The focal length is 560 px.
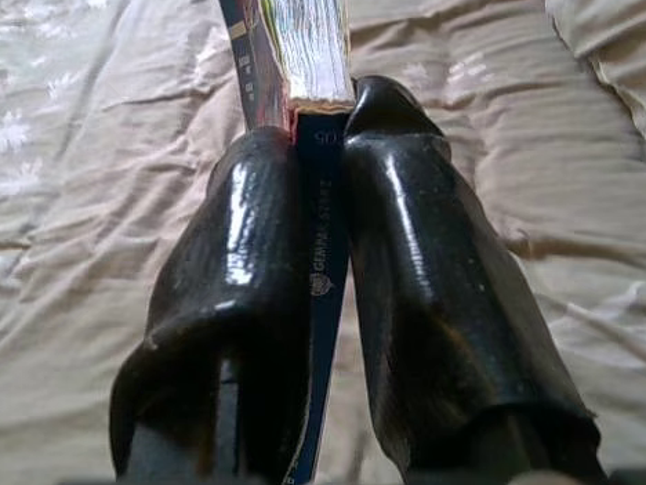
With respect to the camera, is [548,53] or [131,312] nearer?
[131,312]

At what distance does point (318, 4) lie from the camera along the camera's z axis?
4.28 inches

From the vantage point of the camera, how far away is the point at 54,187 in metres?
0.565

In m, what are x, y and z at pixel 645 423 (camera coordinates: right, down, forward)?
(0.183, 0.102, 0.324)

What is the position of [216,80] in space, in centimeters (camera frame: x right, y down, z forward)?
(-12.8, -19.2, 64.3)

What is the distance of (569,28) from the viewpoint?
1.766 feet

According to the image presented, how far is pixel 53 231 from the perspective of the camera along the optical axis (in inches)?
20.48

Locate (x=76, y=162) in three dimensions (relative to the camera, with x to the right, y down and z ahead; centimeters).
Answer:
(-26.9, -8.7, 58.7)

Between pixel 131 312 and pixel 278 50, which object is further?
pixel 131 312

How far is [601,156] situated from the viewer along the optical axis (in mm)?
469

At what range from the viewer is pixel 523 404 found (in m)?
0.071

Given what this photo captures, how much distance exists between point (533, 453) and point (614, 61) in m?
0.509

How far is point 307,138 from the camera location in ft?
0.275

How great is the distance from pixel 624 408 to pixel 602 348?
0.038m

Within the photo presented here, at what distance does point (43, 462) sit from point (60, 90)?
0.493m

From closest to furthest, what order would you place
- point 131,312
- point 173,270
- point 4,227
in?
point 173,270 < point 131,312 < point 4,227

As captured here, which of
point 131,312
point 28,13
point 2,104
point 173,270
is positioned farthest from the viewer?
point 28,13

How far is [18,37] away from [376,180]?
92.7cm

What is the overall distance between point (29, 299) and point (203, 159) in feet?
0.672

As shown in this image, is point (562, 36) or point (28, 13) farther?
point (28, 13)

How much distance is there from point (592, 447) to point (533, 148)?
45.8 cm

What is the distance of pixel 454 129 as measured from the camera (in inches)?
20.69

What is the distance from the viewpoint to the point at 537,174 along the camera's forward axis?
0.469m
